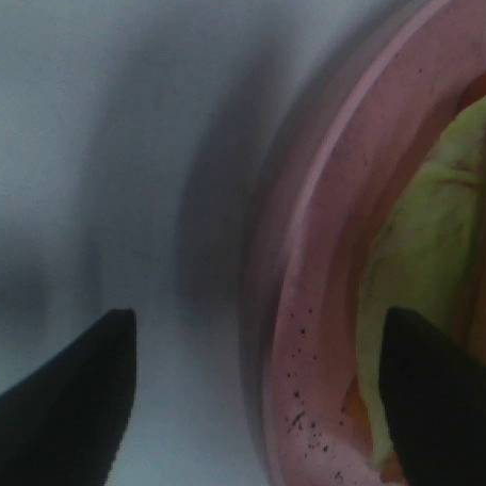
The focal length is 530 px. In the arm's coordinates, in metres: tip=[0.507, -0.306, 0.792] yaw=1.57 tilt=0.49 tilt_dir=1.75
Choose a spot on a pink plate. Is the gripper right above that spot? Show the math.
Pink plate: at (342, 176)
Spot straight below the gripper: (195, 283)
Gap right in the image: about 0.046 m
Gap up in the image: about 0.029 m
Image right, in the arm's axes = (cos(yaw), sin(yaw)) = (cos(1.57), sin(1.57)) = (0.001, 1.000)
Image up, in the arm's axes = (-sin(yaw), cos(yaw)) = (-1.000, 0.001)
Move = gap right * image right + gap up * image up = 0.046 * (0.001, 1.000) + 0.029 * (-1.000, 0.001) = (-0.029, 0.046) m
New position = tip + move = (0.507, -0.306) + (-0.029, 0.046) = (0.478, -0.260) m
Distance to move = sqrt((-0.029)^2 + 0.046^2) = 0.054 m
Lined up (within 0.02 m)? 0.054 >= 0.02, so no
